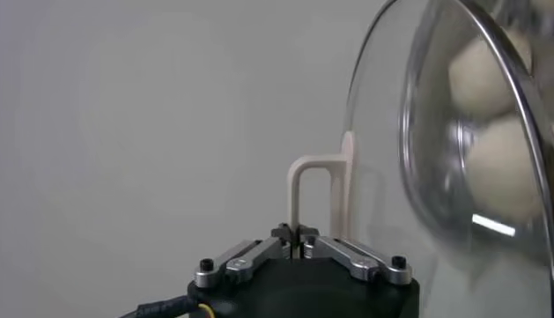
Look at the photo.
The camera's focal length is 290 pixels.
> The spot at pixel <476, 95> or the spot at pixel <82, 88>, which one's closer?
The spot at pixel <476, 95> is nearer the lens.
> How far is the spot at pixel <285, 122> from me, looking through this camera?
0.570 m, roughly.
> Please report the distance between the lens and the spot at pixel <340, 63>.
Roughly 0.541 m.
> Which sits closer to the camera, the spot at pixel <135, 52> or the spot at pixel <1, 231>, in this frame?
It's the spot at pixel <135, 52>.
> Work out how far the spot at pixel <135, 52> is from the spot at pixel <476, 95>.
Around 0.563 m, point to point.
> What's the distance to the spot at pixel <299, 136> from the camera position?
0.574 m or so.
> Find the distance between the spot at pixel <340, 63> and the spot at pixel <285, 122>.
About 0.150 m, straight-line.
